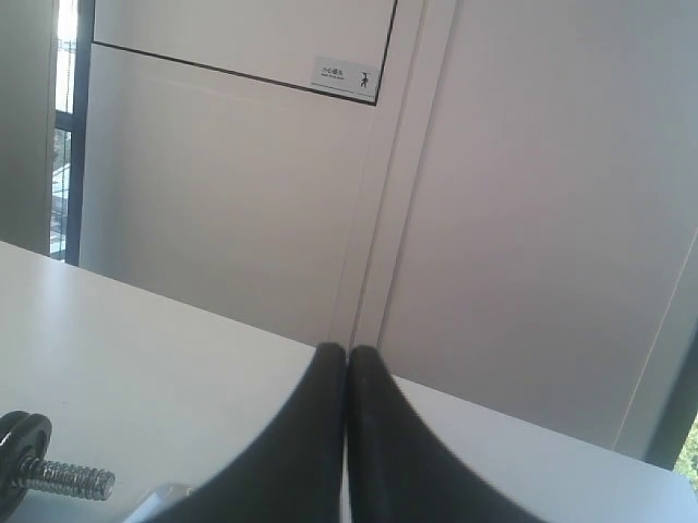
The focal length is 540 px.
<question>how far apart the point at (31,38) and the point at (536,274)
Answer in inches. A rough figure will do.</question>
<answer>Around 51 inches.</answer>
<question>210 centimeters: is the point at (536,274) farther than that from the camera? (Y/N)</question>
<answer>N</answer>
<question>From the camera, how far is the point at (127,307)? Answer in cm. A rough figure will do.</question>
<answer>Depth: 88 centimeters.</answer>
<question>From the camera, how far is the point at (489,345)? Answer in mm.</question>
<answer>I'd estimate 1152 millimeters.</answer>
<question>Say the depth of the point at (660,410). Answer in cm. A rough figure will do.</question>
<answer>About 107 centimeters from the camera.</answer>
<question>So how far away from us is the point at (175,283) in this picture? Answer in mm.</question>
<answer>The camera is 1398 millimeters from the point at (175,283).</answer>
